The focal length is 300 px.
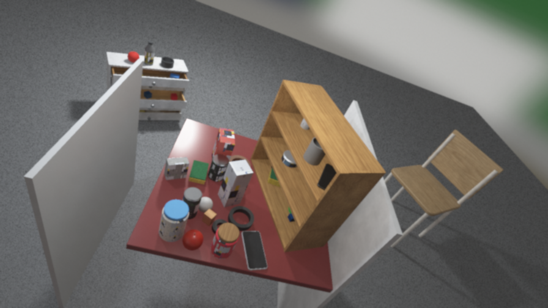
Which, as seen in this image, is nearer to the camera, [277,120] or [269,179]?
[277,120]

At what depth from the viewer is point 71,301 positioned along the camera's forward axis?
137.1cm

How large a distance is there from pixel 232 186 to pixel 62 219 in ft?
1.989

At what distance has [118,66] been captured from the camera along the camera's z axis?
2146 mm

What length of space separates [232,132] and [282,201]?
1.291 ft

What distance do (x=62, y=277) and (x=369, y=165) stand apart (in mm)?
1286

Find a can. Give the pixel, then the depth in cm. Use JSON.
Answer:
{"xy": [218, 167], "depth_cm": 128.1}

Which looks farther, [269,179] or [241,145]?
[241,145]

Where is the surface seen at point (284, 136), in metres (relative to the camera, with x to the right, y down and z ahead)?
(0.044, -0.071, 1.220)

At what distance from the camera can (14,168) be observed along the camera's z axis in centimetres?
173.7

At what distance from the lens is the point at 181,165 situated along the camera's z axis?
1.230 meters

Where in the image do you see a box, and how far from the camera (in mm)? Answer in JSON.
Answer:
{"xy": [235, 183], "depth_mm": 1162}

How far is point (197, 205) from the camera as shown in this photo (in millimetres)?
1116

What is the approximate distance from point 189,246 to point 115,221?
92.9 cm

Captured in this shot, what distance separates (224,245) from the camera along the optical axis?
1.020m

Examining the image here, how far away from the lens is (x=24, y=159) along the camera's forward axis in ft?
5.908

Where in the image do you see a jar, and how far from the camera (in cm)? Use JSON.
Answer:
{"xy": [174, 220], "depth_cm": 98.2}

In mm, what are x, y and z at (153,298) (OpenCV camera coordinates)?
(-603, 726, 1497)

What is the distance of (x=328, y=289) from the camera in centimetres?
114.9

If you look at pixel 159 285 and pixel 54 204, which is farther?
pixel 159 285
